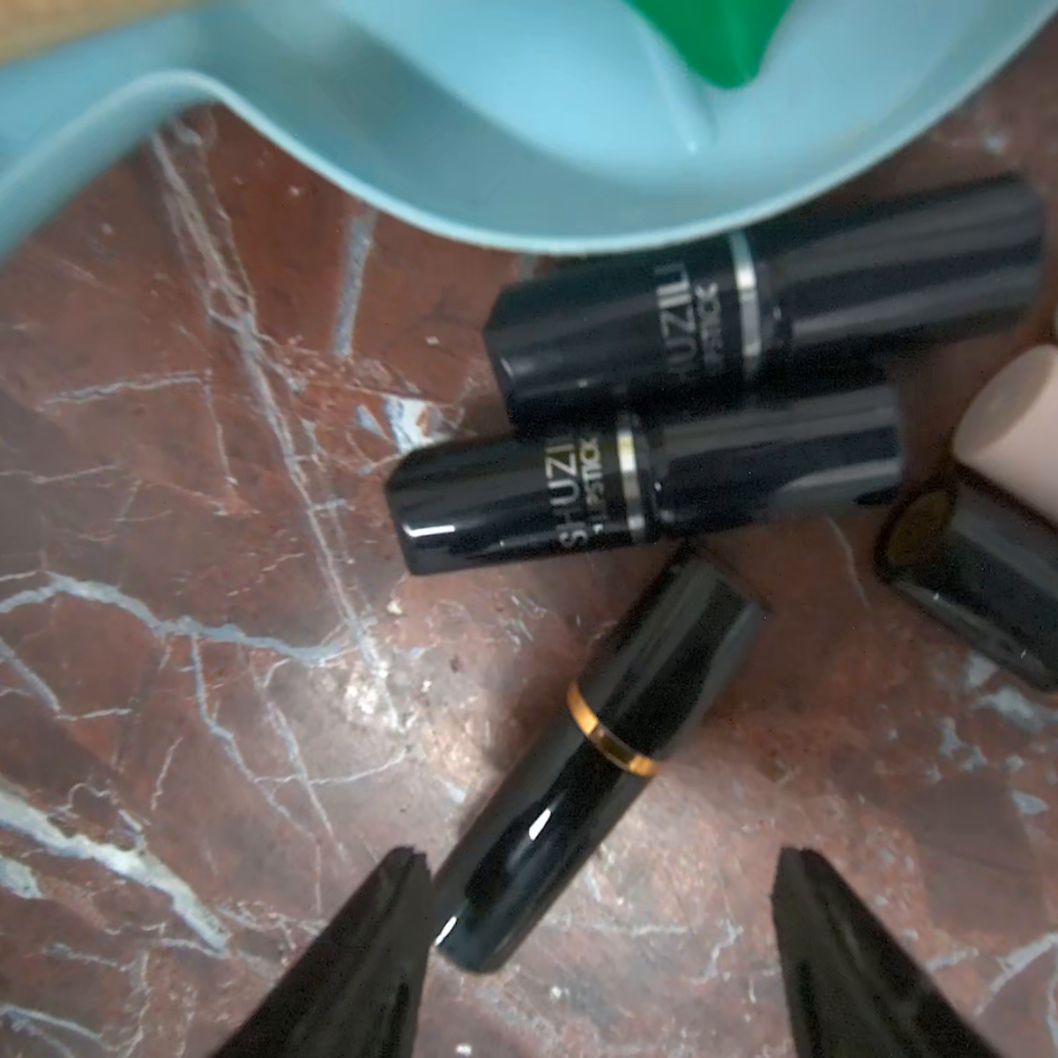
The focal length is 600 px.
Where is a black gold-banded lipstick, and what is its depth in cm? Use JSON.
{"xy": [595, 752], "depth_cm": 9.5}
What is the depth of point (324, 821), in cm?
12.3
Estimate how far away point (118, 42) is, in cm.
7.5
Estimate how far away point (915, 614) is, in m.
0.10
